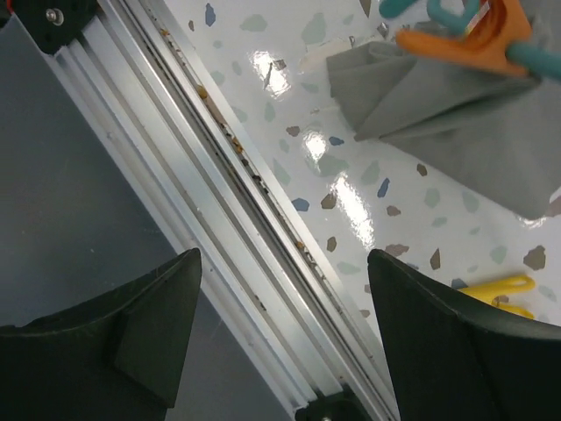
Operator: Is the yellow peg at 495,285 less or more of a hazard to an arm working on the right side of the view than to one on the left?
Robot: more
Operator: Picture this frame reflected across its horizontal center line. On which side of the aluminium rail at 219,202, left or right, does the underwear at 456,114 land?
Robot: right
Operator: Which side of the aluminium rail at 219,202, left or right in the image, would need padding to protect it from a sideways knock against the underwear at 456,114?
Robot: right
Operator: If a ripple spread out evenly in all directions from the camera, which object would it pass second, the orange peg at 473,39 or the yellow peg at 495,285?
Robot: the yellow peg
